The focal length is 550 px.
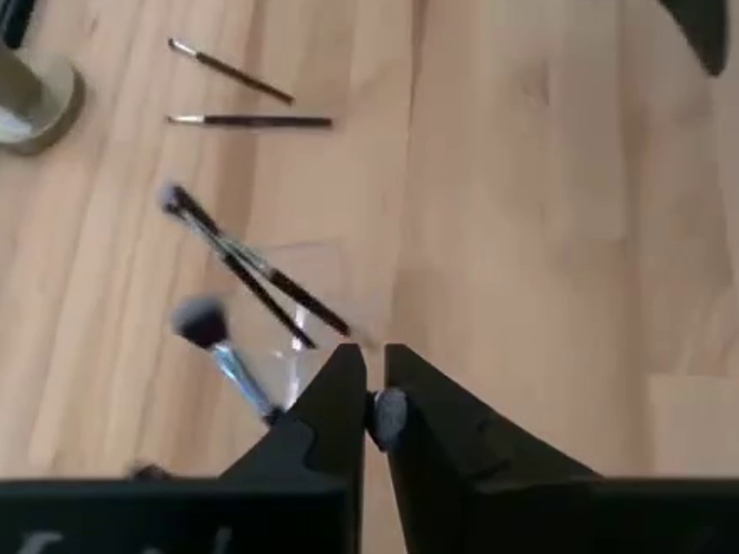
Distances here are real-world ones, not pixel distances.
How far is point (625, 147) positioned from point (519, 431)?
321 millimetres

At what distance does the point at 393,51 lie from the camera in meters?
0.403

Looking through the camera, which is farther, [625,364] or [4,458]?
[4,458]

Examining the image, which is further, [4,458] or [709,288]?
[4,458]

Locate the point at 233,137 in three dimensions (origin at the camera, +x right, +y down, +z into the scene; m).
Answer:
(-0.104, -0.106, 0.409)

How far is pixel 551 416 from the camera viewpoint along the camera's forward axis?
0.996ft

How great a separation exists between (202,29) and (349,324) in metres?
0.293

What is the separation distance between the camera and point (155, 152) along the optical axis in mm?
420

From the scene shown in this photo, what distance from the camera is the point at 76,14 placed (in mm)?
494

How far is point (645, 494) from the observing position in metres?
0.037

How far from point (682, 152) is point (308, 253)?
0.235 meters

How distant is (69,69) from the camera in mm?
451

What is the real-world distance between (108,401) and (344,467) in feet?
1.152

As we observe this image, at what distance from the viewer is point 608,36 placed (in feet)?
1.217

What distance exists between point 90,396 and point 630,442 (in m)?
0.337

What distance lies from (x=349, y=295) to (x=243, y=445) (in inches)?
4.50

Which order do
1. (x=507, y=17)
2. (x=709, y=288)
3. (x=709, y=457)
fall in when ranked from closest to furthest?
(x=709, y=457)
(x=709, y=288)
(x=507, y=17)

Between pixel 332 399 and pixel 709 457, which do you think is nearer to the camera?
pixel 332 399

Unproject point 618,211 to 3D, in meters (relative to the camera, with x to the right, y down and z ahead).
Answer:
(0.146, -0.039, 0.333)

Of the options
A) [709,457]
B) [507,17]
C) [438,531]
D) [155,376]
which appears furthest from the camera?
[507,17]

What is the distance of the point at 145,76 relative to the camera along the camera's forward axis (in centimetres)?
44.9

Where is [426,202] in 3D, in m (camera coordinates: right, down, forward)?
(0.036, -0.048, 0.359)

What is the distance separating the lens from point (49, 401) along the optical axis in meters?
0.369
